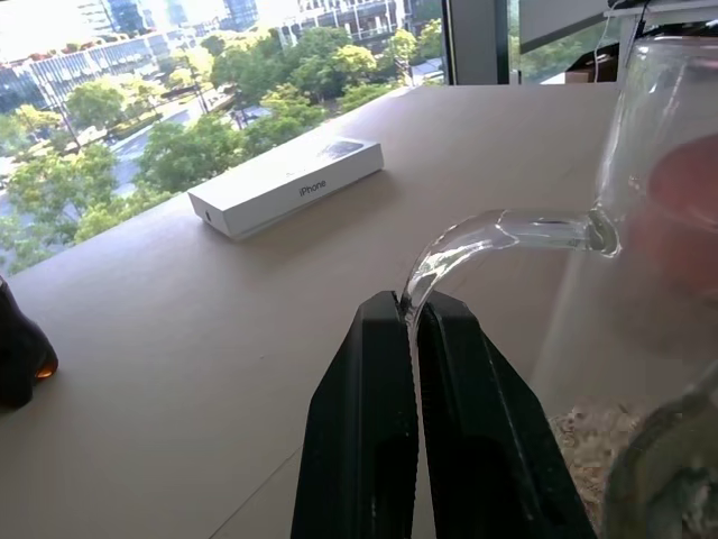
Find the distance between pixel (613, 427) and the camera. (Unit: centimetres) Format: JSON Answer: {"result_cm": 14.1}
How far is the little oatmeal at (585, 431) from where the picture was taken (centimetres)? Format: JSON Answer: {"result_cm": 14.3}
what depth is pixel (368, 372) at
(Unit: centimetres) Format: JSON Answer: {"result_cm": 6.7}
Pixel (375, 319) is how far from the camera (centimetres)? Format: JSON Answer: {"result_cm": 7.8}
